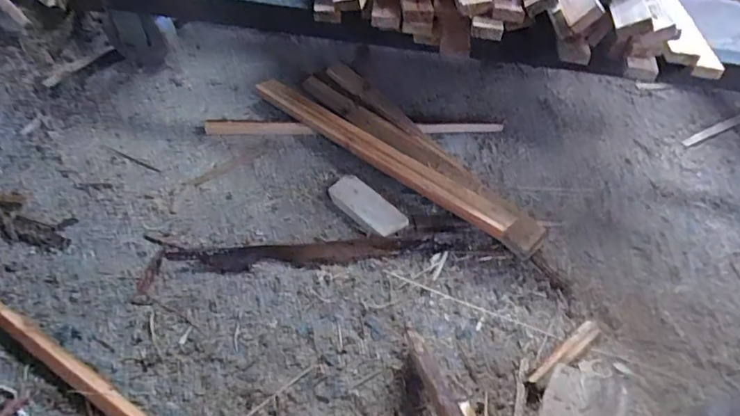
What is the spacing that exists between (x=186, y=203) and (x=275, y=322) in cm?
22.6

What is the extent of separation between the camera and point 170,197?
690mm

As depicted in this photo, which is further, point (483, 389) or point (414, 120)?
point (414, 120)

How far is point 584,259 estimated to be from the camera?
0.703 meters

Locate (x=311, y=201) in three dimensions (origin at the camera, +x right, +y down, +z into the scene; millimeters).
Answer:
(-85, -10, 728)

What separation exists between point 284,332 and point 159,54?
0.591 m

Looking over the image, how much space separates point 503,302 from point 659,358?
0.622 ft

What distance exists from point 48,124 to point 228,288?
40.3 cm

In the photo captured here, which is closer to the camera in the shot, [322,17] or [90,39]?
[322,17]

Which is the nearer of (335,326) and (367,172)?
(335,326)

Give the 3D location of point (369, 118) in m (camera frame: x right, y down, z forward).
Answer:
(-0.001, -0.144, 0.807)

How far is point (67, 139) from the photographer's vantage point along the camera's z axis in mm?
734

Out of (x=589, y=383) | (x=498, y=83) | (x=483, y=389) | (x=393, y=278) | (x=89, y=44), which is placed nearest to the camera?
(x=589, y=383)

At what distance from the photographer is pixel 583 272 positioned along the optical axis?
0.684 m

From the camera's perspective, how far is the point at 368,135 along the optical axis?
775mm

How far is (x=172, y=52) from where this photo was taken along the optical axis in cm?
90.7

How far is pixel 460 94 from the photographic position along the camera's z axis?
3.139 feet

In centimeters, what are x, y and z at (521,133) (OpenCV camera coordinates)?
(27.1, -13.4, 89.6)

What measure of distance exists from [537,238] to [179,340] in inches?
18.30

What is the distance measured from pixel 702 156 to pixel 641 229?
0.847ft

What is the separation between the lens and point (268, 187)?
2.413 feet

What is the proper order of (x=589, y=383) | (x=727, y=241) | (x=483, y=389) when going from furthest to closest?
(x=727, y=241)
(x=483, y=389)
(x=589, y=383)

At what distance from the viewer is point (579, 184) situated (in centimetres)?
82.1
